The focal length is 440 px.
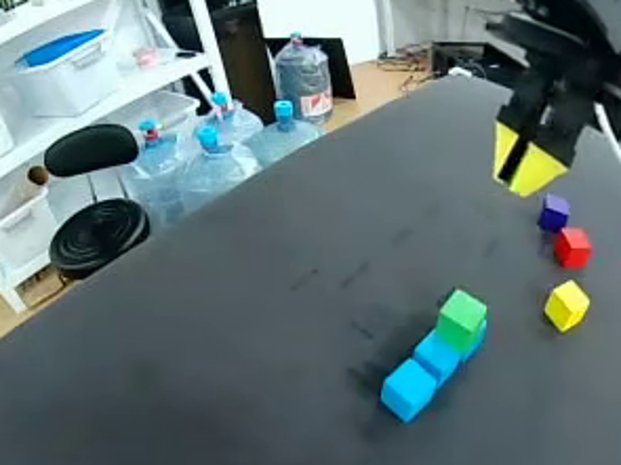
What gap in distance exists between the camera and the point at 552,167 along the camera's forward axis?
248 millimetres

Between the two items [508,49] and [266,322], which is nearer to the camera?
[266,322]

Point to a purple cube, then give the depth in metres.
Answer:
(556, 213), 0.460 metres

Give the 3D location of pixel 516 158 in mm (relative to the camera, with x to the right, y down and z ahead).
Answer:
(137, -54, 269)

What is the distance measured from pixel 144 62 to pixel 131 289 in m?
1.441

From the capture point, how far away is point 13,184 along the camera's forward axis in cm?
131.3

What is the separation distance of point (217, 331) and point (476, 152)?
17.52 inches

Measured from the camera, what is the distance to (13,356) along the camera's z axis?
0.376m

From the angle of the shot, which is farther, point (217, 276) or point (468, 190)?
point (468, 190)

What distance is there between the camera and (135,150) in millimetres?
1190

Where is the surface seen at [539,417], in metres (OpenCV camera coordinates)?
(0.199, 0.135, 0.310)

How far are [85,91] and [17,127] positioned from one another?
0.331 meters

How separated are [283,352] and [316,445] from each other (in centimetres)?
9.1

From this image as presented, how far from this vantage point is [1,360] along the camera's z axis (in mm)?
373

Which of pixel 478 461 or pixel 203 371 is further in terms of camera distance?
pixel 203 371

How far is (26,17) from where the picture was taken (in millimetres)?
1069

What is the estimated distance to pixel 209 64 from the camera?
1.621 metres

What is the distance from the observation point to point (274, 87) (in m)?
2.108
